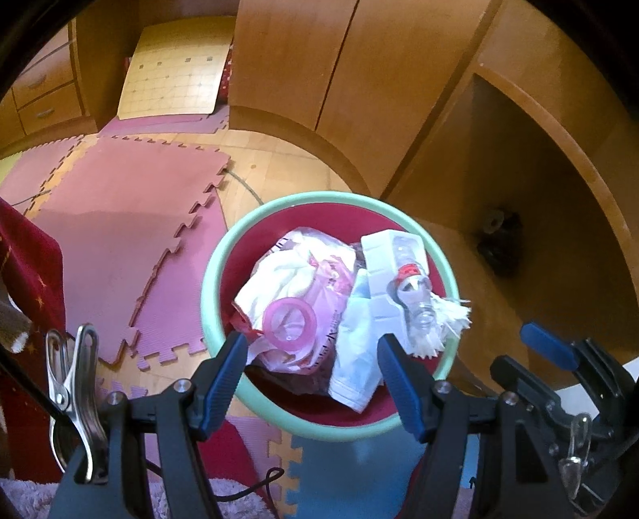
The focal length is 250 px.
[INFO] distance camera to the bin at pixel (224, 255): 19 centimeters
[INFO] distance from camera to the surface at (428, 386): 7 centimeters
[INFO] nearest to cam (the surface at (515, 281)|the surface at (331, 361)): the surface at (331, 361)
